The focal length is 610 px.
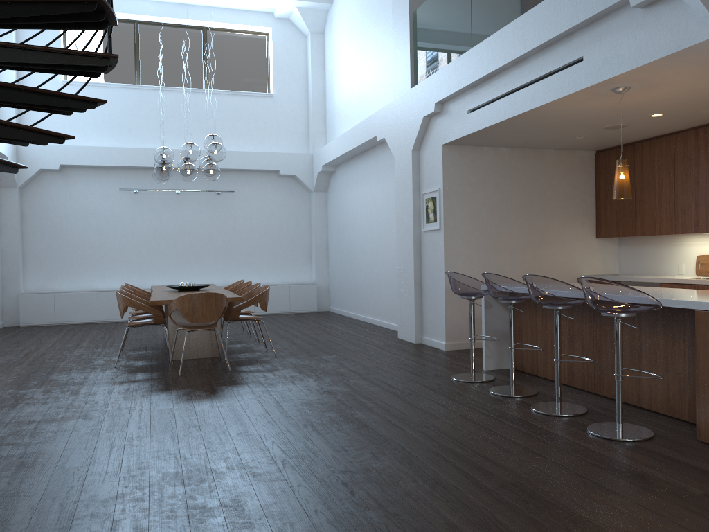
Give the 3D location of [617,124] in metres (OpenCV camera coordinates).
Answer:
(2.76, -1.49, 6.44)

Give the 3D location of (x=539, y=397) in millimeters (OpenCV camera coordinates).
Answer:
(1496, 1065, 4960)

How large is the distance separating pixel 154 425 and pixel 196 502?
1539 millimetres

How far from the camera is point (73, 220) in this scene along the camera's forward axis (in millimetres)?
11841

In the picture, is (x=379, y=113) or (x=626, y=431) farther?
(x=379, y=113)

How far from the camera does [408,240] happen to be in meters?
8.26

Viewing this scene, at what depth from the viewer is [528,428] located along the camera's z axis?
13.5 ft

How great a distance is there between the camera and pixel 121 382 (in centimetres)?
591

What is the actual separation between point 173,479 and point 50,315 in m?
9.27

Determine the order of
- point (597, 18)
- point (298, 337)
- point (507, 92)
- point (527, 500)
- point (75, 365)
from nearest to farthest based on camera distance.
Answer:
point (527, 500)
point (597, 18)
point (507, 92)
point (75, 365)
point (298, 337)

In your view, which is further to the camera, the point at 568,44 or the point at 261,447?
the point at 568,44

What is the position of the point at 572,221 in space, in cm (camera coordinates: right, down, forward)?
(286, -59, 805)

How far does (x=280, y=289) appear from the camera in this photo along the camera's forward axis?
498 inches

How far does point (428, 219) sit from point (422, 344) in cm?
162

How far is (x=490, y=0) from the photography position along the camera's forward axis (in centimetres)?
623

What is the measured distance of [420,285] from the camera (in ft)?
26.7

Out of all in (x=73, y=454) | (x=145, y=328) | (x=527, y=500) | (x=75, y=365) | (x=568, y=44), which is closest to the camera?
(x=527, y=500)

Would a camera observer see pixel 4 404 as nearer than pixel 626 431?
No

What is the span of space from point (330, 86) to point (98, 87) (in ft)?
14.9

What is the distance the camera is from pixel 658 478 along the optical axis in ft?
10.4

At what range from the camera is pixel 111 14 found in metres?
3.51

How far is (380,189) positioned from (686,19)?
6285 millimetres

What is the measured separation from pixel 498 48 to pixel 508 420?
3.66 m
